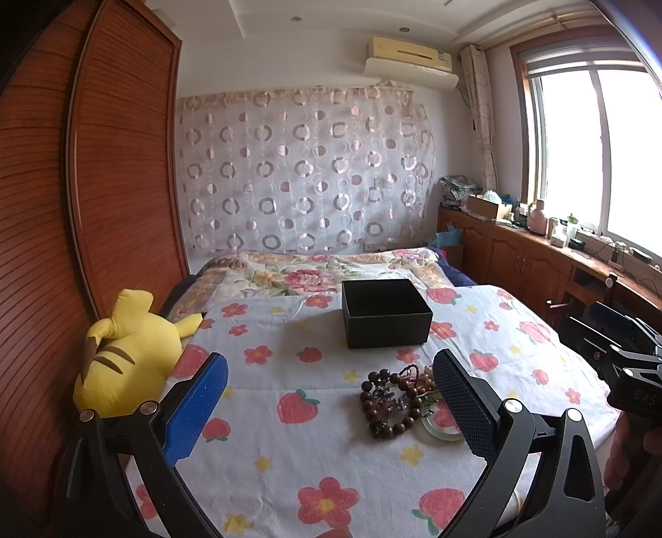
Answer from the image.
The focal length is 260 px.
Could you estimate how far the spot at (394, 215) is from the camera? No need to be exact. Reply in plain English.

It's roughly 2.2 m from the lens.

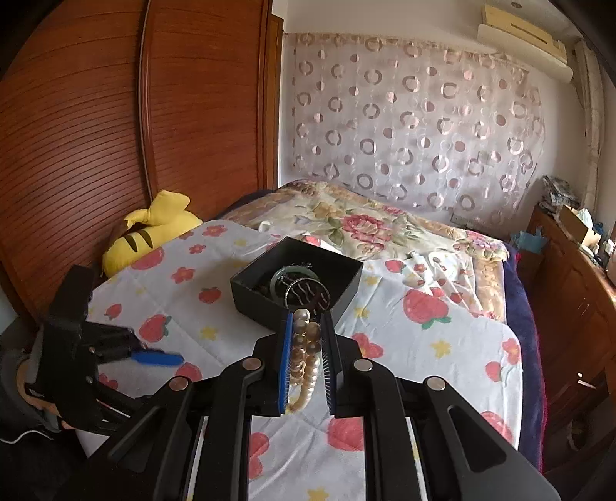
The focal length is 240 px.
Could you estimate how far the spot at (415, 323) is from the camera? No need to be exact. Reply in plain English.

It's roughly 0.3 m from the lens.

